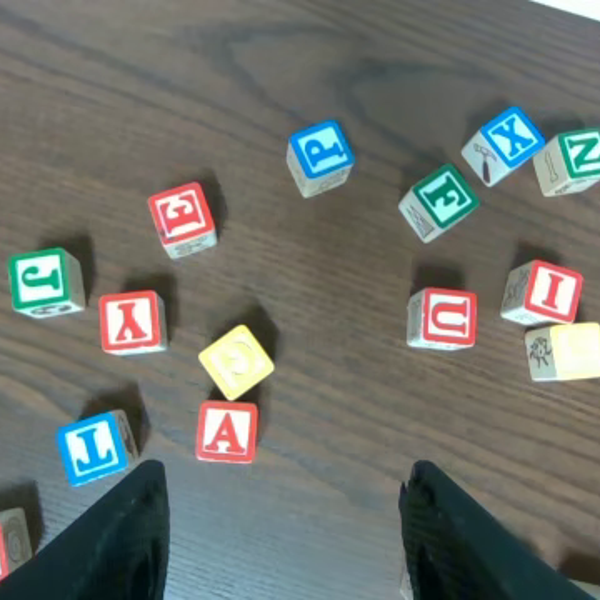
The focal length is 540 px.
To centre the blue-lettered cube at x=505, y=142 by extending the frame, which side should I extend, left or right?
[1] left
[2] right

[2] right

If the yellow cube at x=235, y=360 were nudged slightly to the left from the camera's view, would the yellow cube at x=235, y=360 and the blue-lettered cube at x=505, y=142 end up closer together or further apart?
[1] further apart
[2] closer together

[1] further apart

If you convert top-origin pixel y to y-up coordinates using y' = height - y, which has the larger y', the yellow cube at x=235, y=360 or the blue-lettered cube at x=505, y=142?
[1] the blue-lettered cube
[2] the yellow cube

[1] the blue-lettered cube

